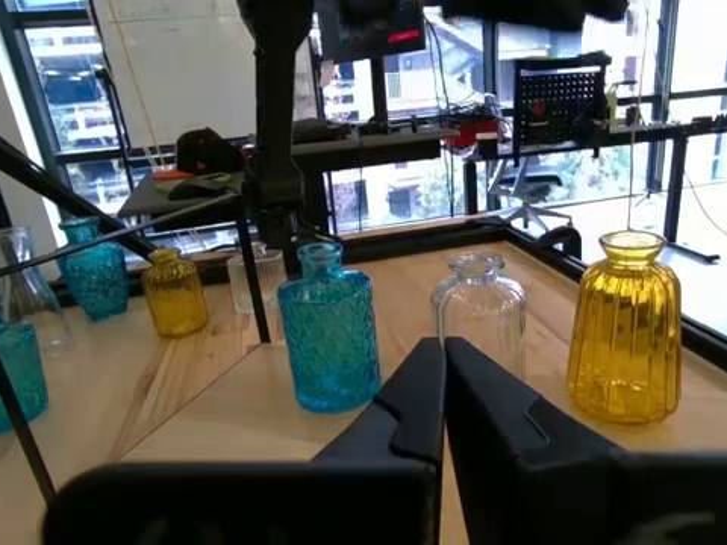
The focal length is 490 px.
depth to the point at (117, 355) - 2 feet.
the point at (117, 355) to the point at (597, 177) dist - 12 feet.
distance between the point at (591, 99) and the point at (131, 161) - 9 feet.
